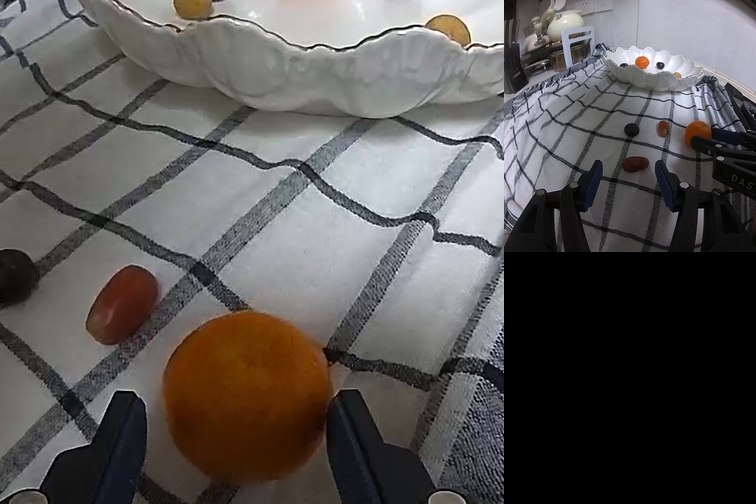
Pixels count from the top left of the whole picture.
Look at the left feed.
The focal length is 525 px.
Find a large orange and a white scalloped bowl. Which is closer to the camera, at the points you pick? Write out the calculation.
Large orange: at (246, 397), depth ≈ 11.8 cm
White scalloped bowl: at (315, 78), depth ≈ 17.9 cm
Compare the depths: 11.8 < 17.9
Closer to the camera: large orange
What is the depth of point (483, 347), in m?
0.14
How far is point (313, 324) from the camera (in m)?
0.17
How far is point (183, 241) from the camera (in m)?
0.19
